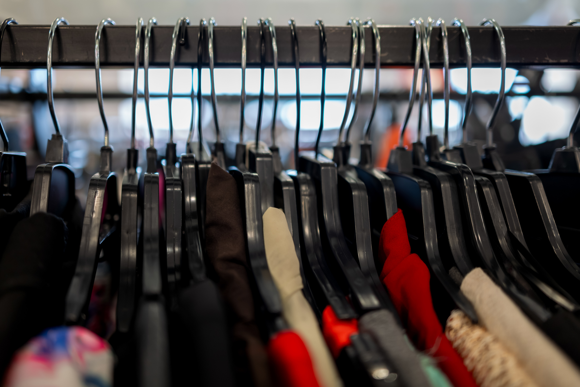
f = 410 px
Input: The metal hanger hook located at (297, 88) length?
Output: My estimate is 10.9 centimetres.
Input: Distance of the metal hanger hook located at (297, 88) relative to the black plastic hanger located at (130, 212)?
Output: Best guess: 14.5 centimetres.
